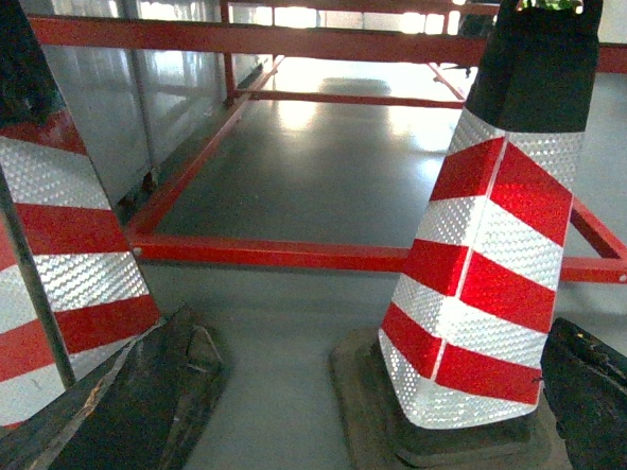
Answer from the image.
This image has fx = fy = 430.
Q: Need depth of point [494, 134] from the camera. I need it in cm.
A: 44 cm
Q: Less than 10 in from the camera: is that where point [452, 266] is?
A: No
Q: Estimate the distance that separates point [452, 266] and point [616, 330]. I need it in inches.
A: 26 in
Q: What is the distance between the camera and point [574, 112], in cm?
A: 43 cm
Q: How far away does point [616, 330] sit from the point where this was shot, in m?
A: 0.90 m
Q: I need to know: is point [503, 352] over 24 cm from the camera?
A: Yes
